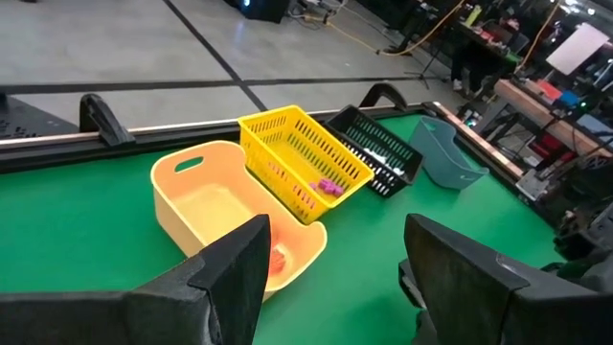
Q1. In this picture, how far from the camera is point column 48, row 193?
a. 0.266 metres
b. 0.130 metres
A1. a. 0.266 metres

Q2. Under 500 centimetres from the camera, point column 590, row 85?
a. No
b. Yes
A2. b. Yes

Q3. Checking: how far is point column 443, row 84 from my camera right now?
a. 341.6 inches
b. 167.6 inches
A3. b. 167.6 inches

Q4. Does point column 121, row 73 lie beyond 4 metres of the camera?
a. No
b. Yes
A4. a. No

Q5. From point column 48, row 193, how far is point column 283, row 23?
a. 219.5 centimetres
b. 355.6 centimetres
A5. b. 355.6 centimetres

